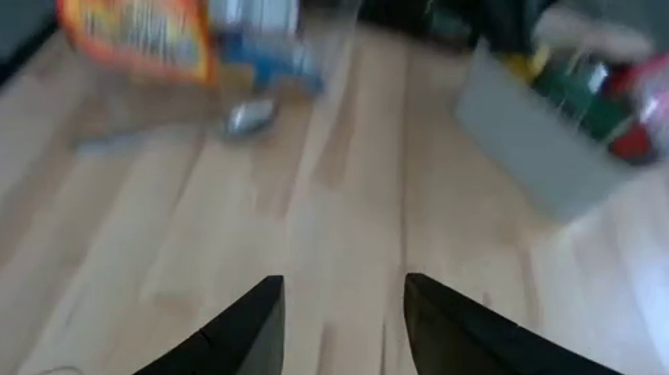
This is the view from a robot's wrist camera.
Measured along the approach axis, the fingertips are short of the ramen packet at (138, 30) by 27 centimetres.
To reach the ramen packet at (138, 30), the hand has to go left.
